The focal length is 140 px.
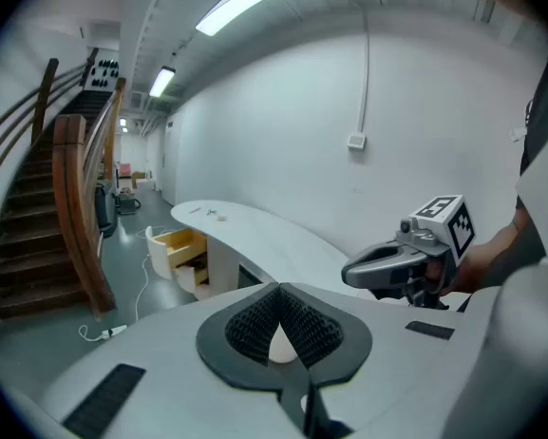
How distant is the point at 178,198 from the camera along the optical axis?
8.292 feet

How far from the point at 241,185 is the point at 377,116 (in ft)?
3.790

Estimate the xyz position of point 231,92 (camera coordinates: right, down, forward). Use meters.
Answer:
(-0.476, -1.386, 1.219)

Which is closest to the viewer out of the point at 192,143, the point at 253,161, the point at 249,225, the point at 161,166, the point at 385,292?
the point at 385,292

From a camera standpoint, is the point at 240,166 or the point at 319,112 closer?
the point at 319,112

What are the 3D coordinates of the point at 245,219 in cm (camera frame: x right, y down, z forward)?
(-18.2, 0.4, 90.9)

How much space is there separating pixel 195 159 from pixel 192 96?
1291 millimetres

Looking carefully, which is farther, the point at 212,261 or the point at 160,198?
the point at 160,198

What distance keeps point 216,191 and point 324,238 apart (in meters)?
1.294

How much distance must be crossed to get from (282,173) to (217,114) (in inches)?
48.17

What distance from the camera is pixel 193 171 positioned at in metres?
1.927

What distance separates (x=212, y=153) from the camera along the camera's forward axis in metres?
1.543

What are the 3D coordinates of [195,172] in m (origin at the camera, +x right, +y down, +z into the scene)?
(-1.156, -0.680, 1.889)

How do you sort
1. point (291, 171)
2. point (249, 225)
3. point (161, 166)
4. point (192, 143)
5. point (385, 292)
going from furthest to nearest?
1. point (161, 166)
2. point (192, 143)
3. point (291, 171)
4. point (249, 225)
5. point (385, 292)

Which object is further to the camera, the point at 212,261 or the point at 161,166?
the point at 161,166

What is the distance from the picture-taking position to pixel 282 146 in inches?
38.15

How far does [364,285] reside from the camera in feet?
0.480

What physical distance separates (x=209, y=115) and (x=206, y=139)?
0.326 metres

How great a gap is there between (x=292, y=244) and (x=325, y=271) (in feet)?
0.710

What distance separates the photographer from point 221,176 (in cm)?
147.2

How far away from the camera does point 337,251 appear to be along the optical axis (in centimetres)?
72.0

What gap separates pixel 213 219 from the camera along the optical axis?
827 mm

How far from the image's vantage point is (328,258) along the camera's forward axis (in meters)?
0.635
